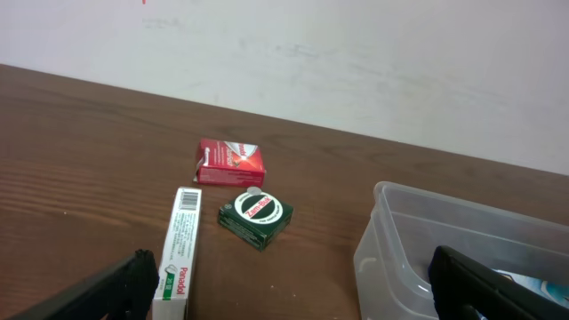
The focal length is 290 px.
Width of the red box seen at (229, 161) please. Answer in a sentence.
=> To fit around the red box seen at (229, 161), the fingers should spread 8.7 cm.
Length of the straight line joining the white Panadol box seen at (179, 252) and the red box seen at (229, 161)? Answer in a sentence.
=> Going straight from the white Panadol box seen at (179, 252) to the red box seen at (229, 161) covers 17.4 cm.
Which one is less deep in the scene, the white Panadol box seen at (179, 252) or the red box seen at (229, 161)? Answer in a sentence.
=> Of the white Panadol box seen at (179, 252) and the red box seen at (229, 161), the lower depth value goes to the white Panadol box.
